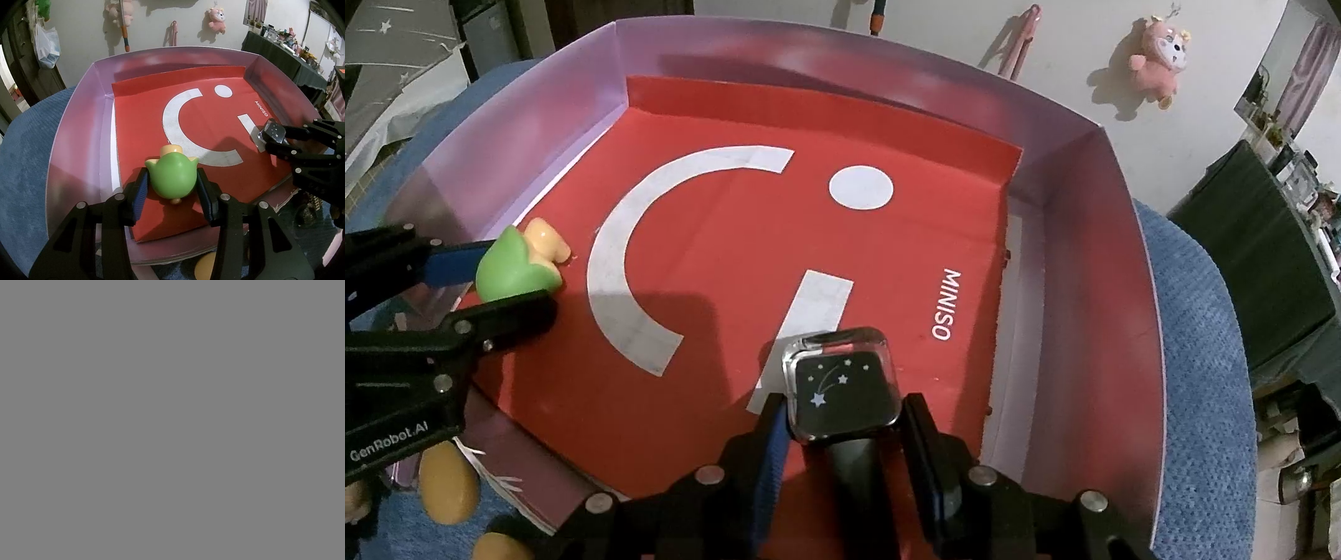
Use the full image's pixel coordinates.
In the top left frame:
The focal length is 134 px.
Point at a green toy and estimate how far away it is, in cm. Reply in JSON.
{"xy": [172, 178], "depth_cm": 9.6}
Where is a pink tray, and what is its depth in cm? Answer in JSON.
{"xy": [71, 151], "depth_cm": 9.1}
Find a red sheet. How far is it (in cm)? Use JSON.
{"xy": [140, 129], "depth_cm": 16.4}
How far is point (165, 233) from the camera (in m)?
0.096
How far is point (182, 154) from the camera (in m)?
0.105
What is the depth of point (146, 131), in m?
0.163
